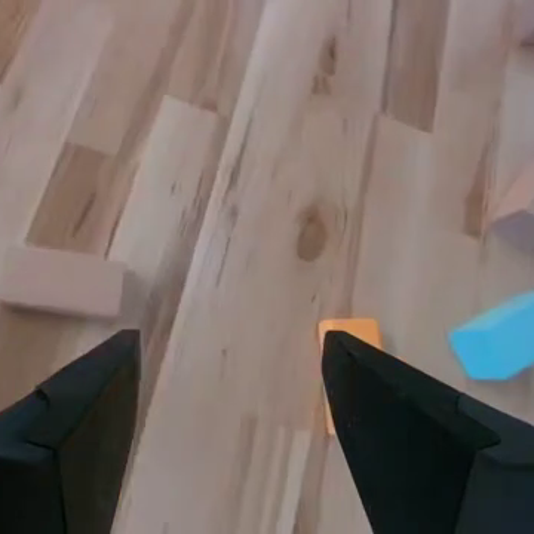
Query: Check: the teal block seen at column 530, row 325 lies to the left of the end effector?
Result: No
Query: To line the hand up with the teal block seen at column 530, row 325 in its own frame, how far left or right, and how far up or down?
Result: The gripper should go 0.173 m right and 0.062 m down.
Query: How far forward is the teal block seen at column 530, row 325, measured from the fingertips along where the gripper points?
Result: 0.140 m more.
